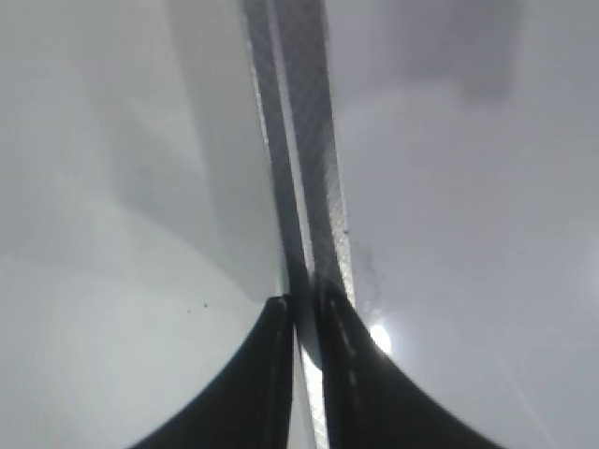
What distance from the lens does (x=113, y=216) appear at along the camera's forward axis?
156 millimetres

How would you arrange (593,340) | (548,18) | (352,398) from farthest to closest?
(593,340) > (548,18) > (352,398)

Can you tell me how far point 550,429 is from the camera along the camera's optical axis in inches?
8.53

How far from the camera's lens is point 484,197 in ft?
0.543

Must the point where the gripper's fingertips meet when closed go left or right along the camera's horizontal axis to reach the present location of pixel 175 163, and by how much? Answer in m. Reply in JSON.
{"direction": "left", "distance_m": 0.043}

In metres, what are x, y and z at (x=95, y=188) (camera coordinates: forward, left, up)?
(0.152, 0.067, 0.007)

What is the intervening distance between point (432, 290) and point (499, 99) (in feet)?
0.245

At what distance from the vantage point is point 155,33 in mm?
134

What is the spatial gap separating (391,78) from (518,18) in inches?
1.62

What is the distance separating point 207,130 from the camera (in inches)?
5.74

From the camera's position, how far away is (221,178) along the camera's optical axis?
0.153m

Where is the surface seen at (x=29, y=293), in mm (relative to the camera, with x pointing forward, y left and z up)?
(168, 98, -31)

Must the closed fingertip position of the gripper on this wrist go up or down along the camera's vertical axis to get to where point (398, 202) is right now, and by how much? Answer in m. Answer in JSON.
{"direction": "up", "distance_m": 0.034}

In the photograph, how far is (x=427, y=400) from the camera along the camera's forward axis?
74mm

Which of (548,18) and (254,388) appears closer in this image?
(254,388)

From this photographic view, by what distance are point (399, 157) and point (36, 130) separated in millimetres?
116

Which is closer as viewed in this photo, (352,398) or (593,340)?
(352,398)

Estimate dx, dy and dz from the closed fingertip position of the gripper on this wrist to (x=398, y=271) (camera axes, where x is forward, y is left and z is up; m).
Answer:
(0.055, -0.035, 0.008)

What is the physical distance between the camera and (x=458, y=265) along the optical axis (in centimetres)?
17.6

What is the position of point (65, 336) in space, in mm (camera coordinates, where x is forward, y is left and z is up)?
(176, 89, -48)

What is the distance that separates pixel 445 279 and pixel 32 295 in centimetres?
15.4

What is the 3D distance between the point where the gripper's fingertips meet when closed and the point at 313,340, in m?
0.014

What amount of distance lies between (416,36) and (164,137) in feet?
0.277

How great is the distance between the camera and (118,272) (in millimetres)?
165

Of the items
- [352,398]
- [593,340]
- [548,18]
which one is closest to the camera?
[352,398]

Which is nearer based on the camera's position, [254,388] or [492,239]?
[254,388]

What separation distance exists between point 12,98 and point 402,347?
0.164 m
